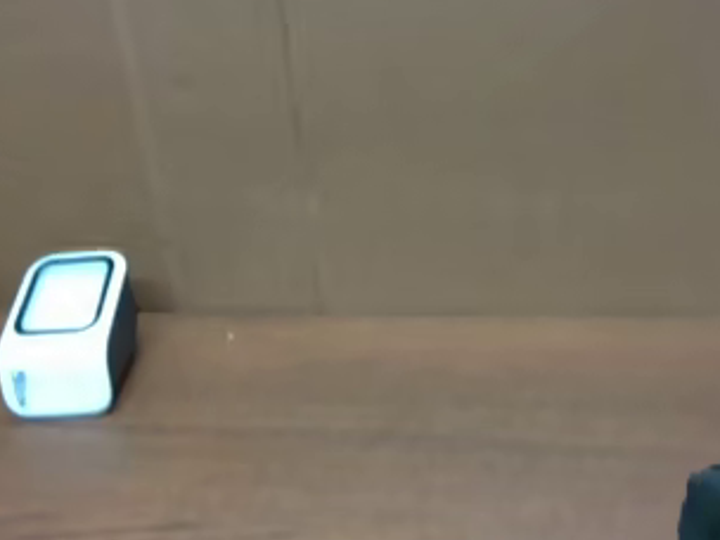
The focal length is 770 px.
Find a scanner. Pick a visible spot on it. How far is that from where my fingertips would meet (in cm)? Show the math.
Where the fingertips would meet: pixel (315, 501), depth ~ 9.5 cm
Scanner: pixel (67, 335), depth ~ 60.3 cm
Forward = object depth - fingertip depth = 60.3 - 9.5 = 50.8 cm
Right of the fingertips ~ -19.6 cm
Down from the fingertips ~ 5.6 cm
Straight-line distance = sqrt(forward**2 + right**2 + down**2) = sqrt(50.8**2 + (-19.6)**2 + 5.6**2) = 54.7 cm
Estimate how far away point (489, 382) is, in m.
0.590
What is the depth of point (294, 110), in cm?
64.2
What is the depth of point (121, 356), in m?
0.633
